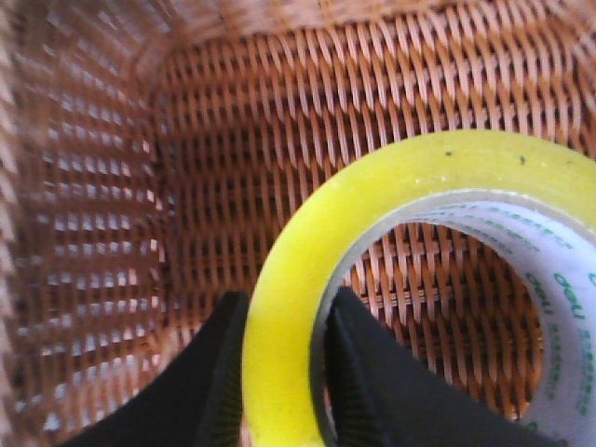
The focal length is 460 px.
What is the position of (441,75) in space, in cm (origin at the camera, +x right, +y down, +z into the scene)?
(6.0, -5.4, 19.4)

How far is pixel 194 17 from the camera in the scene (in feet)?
0.672

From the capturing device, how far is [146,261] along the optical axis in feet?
0.625

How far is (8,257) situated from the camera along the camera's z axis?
147mm

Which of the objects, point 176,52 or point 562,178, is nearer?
point 562,178

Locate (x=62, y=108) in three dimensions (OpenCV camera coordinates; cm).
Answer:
(-8.9, -3.6, 17.3)

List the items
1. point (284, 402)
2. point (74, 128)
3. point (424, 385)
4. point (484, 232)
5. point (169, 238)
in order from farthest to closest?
point (169, 238)
point (74, 128)
point (484, 232)
point (284, 402)
point (424, 385)

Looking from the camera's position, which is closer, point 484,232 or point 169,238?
point 484,232

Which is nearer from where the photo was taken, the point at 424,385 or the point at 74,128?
the point at 424,385

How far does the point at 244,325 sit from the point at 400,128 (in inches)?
4.86

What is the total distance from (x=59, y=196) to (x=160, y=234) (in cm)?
4.5

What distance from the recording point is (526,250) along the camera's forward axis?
13.3 centimetres

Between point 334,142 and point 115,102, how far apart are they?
95 mm

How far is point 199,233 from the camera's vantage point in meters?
0.196

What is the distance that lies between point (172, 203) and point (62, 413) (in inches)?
3.46

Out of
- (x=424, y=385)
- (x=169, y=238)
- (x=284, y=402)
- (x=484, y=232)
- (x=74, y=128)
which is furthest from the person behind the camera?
(x=169, y=238)

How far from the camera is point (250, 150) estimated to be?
0.653 ft

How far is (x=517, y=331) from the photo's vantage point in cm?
17.6

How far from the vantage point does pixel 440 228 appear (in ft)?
0.603

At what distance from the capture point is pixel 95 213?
0.175m

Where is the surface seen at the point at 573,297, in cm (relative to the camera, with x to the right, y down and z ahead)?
(7.4, 2.6, 12.4)

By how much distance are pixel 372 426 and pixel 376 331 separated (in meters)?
0.022

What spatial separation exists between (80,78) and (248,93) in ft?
0.221
